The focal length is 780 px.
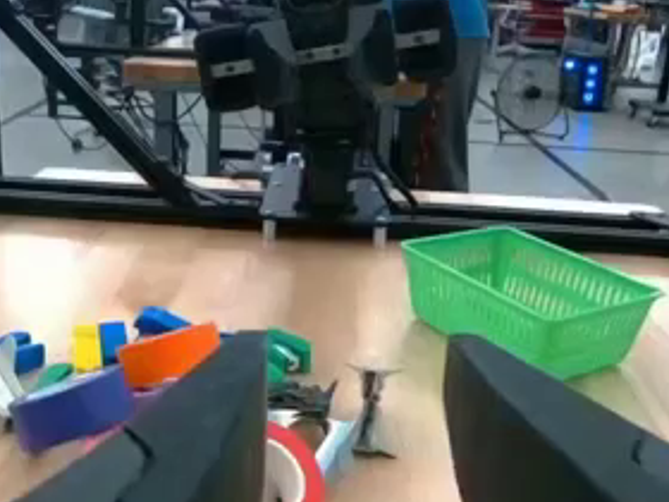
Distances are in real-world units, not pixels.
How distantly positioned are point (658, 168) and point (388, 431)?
4524 millimetres

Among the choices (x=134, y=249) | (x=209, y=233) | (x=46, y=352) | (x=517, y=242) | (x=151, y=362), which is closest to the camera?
(x=151, y=362)

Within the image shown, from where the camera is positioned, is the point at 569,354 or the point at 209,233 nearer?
the point at 569,354

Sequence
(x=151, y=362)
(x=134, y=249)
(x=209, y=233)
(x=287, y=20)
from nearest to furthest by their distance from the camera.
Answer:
(x=151, y=362) → (x=287, y=20) → (x=134, y=249) → (x=209, y=233)

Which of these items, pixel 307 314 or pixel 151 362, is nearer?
pixel 151 362

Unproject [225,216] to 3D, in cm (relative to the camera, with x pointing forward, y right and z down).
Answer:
(76.4, -10.9, -3.4)

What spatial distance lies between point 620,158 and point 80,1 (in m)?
3.475

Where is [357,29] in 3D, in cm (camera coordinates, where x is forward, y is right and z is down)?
(57.2, 1.6, -16.3)

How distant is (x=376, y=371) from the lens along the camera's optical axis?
0.425m

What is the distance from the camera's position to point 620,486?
66mm

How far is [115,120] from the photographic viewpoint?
28.40 inches

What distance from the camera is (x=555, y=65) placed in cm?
502.8

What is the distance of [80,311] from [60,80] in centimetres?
25.9

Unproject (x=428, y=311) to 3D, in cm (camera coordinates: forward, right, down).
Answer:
(57.6, 6.8, 4.5)

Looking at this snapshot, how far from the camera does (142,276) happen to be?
24.99 inches

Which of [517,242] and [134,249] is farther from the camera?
[134,249]

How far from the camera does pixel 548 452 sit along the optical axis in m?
0.075

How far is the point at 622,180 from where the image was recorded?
4.256 meters

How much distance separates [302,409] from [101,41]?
1902mm

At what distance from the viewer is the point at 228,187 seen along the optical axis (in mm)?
855

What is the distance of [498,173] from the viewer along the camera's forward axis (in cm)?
419.8

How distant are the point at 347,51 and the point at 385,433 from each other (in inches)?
11.15
